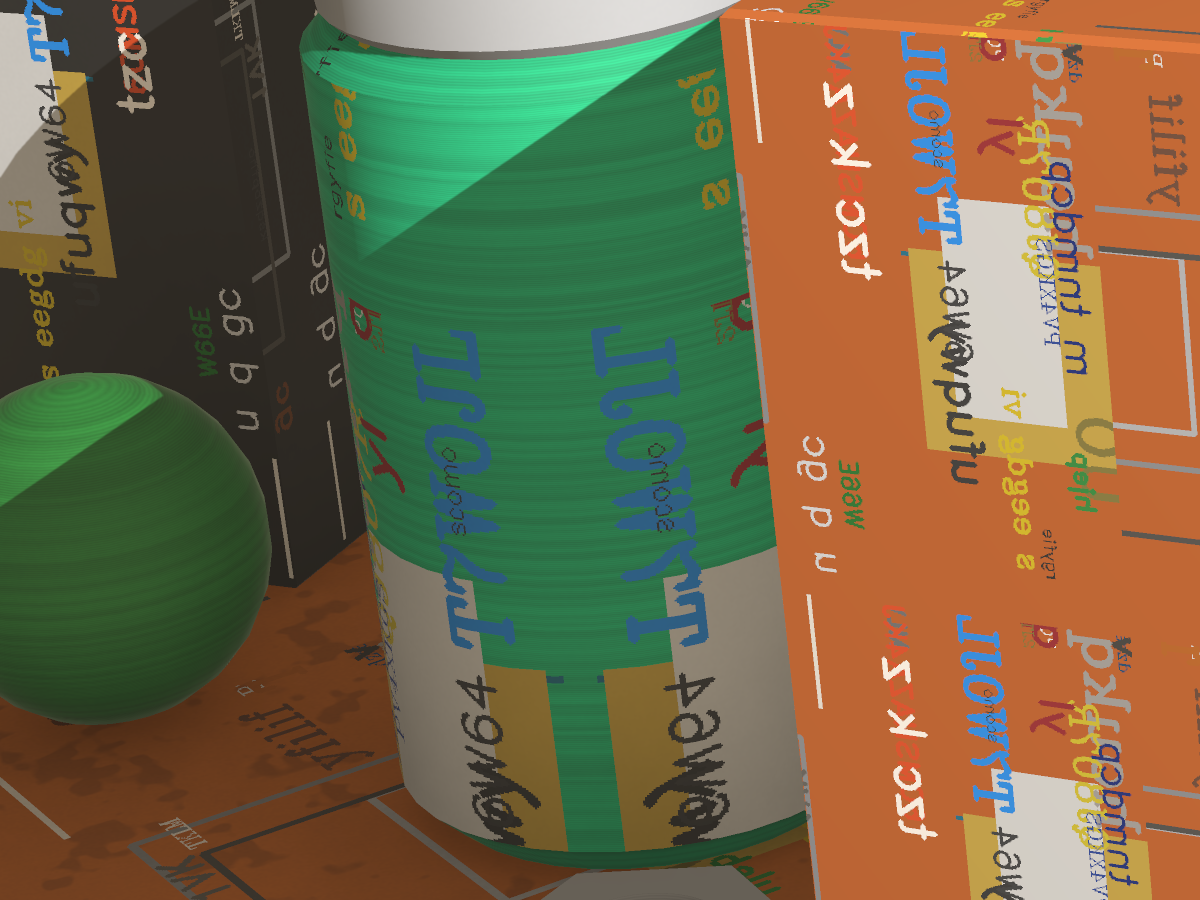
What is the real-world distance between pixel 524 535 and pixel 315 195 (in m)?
0.144

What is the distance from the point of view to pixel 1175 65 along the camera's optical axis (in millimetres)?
555

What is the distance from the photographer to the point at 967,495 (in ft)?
1.931

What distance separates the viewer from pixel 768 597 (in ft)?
2.677

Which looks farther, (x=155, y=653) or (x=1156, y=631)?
(x=155, y=653)

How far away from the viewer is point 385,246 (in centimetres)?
80.0

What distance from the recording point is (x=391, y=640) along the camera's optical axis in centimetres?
83.9

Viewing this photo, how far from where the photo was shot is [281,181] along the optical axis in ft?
3.035

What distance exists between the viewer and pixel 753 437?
806mm

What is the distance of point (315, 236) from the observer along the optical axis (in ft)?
3.072

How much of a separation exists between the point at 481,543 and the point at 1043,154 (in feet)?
0.839

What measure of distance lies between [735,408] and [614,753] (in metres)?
0.056

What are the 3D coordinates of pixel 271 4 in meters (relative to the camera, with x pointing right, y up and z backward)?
(-0.054, 0.074, -0.917)

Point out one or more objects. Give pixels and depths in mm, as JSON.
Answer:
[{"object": "ball", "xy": [122, 548], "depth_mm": 868}]

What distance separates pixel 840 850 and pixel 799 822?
22.1cm

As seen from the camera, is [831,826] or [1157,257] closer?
[1157,257]

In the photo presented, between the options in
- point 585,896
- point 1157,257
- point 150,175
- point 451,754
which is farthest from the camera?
point 150,175

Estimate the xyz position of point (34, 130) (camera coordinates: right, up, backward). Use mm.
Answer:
(-95, 53, -929)
